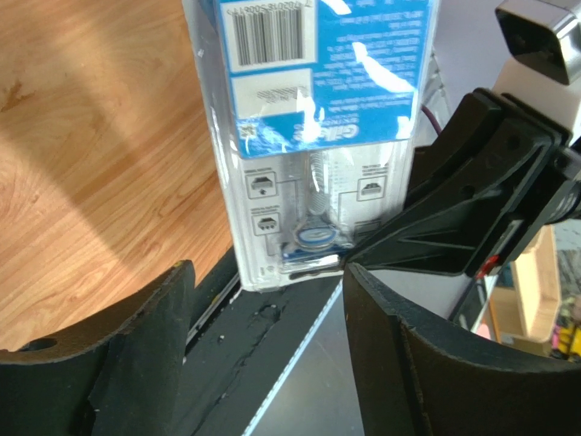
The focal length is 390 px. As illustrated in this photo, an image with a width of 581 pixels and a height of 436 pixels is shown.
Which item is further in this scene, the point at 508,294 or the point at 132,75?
the point at 508,294

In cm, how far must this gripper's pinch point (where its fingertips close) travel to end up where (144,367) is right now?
6.7

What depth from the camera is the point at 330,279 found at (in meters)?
0.49

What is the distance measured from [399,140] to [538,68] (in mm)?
86

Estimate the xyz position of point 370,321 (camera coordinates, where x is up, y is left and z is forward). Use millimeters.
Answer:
(-28, -22, 107)

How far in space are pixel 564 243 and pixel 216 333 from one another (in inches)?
99.81

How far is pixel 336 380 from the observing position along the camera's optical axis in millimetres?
513

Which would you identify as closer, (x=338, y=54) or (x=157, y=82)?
(x=338, y=54)

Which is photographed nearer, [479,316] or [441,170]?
[441,170]

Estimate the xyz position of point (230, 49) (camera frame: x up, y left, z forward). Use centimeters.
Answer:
(6.9, 2.5, 16.0)

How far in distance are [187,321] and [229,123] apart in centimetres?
9.3

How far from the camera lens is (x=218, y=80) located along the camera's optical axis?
6.68 inches

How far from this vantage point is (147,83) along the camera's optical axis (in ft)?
1.03

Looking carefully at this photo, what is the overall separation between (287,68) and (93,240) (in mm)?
206

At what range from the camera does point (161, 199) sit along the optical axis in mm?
327

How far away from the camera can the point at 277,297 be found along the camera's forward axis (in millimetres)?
428

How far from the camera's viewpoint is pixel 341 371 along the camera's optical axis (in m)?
0.52

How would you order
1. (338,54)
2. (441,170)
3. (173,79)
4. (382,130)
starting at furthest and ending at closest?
(173,79) > (441,170) > (382,130) > (338,54)

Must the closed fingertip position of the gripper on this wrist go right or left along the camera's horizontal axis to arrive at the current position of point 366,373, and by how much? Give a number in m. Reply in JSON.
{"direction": "right", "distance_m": 0.030}

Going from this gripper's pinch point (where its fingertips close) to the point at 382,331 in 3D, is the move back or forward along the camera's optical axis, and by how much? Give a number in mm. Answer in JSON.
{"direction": "back", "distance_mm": 53}

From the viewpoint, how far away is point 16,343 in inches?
9.97

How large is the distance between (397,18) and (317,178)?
3.19 inches

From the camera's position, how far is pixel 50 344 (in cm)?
7.1

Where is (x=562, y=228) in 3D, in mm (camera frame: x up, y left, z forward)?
(-59, -1507, 2241)

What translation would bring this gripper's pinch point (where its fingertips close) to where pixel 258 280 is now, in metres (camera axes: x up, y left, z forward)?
(-0.021, 0.013, 0.109)

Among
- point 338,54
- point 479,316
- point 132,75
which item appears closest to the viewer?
point 338,54

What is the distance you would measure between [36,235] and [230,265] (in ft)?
0.58
